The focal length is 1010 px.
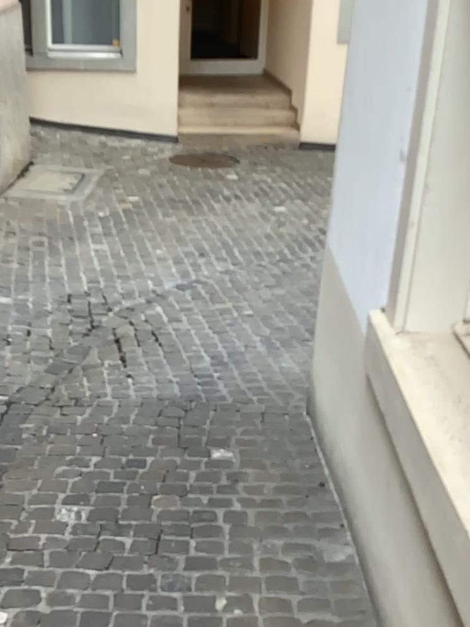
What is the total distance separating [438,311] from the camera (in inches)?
105

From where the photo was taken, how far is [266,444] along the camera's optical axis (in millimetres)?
3830

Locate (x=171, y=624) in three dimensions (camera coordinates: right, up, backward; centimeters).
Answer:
(-17, -84, -267)

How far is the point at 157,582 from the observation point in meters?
2.87

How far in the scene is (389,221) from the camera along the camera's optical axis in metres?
2.79

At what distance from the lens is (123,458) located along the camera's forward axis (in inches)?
145

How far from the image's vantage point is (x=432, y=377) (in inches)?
94.4

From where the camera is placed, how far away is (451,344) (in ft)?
8.34

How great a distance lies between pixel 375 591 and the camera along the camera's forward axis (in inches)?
104

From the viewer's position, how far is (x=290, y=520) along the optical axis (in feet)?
10.6
